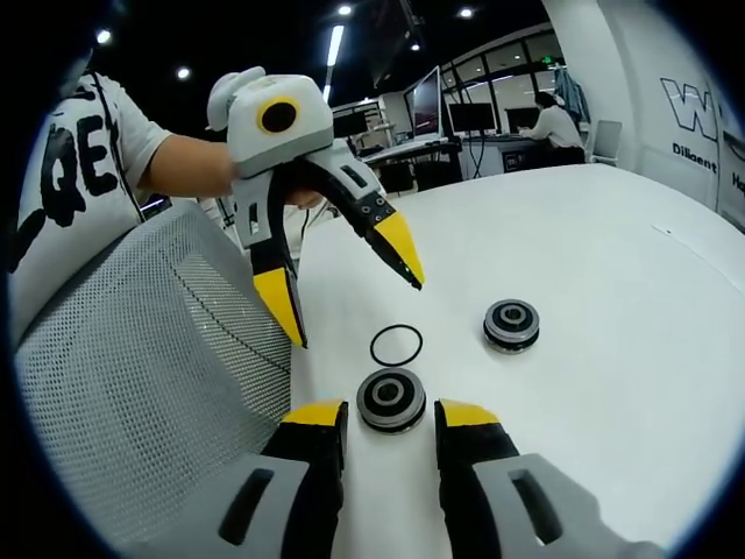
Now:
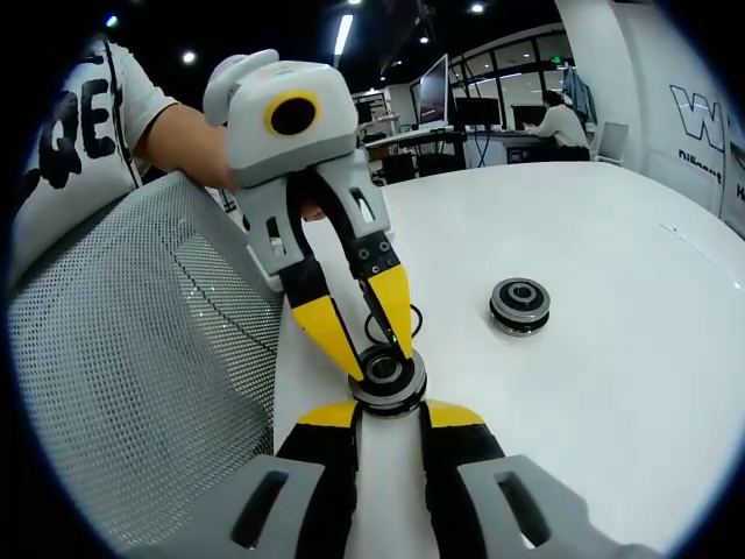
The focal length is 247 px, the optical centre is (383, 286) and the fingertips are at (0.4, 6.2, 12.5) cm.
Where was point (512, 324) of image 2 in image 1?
[505, 344]
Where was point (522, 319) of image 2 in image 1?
[513, 340]
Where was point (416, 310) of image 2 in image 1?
[416, 331]
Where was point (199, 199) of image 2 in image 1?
[204, 229]
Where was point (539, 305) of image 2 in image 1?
[529, 325]
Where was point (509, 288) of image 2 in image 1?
[500, 310]
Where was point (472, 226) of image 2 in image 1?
[467, 244]
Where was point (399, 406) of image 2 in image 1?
[403, 423]
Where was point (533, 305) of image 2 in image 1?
[524, 326]
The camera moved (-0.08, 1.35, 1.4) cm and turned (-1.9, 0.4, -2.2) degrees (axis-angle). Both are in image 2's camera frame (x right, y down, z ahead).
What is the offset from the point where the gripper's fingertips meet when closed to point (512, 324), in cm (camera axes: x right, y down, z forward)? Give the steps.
Same point in image 1: (505, 344)
Lens distortion: too large to triangulate
Estimated depth ≈ 14.0 cm
Right of the camera ≈ 8.1 cm
Down from the camera ≈ 2.4 cm
From the fingertips = (right, down, depth) - fingertips = (8.1, 2.4, 14.0) - (0.4, 6.2, 12.5) = (7.7, -3.8, 1.5) cm
Is that point where the fingertips would close? no
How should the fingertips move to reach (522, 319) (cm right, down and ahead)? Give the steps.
Same point in image 1: (513, 340)
Lens distortion: too large to triangulate
Estimated depth ≈ 13.4 cm
Right of the camera ≈ 8.5 cm
Down from the camera ≈ 2.0 cm
From the fingertips = (right, down, depth) - fingertips = (8.5, 2.0, 13.4) - (0.4, 6.2, 12.5) = (8.1, -4.2, 0.9) cm
Is that point where the fingertips would close? no
